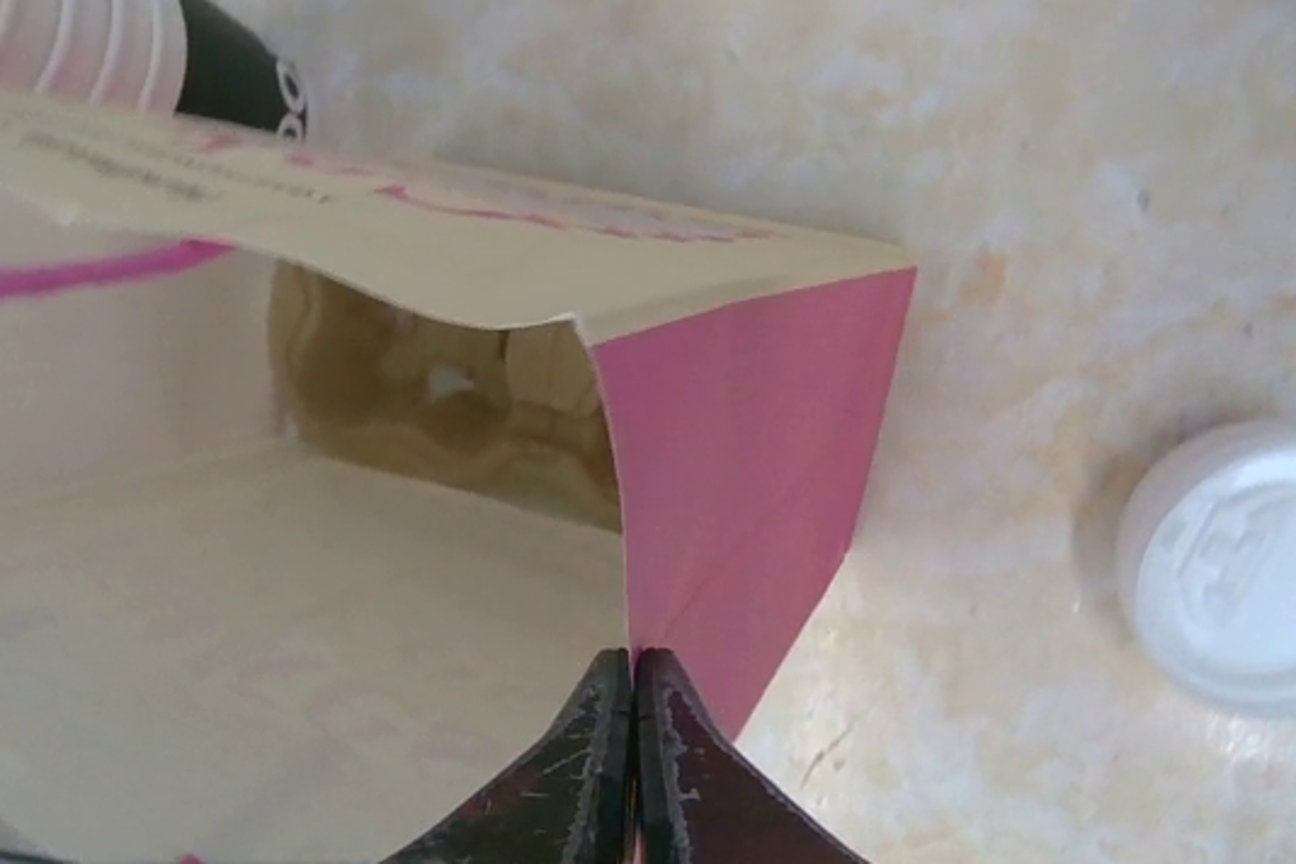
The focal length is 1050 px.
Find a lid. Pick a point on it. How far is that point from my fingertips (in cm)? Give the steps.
Where the fingertips would meet: at (637, 669), depth ≈ 14.9 cm
Lid: at (1282, 552), depth ≈ 32.7 cm
Ahead = object depth − fingertip depth = 32.7 − 14.9 = 17.8 cm
Right of the fingertips ≈ 19.8 cm
Down from the fingertips ≈ -1.2 cm
Total distance = √(ahead² + right² + down²) = √(17.8² + 19.8² + (-1.2)²) = 26.7 cm
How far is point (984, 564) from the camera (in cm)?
38.2
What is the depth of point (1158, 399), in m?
0.36
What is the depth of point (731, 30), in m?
0.39
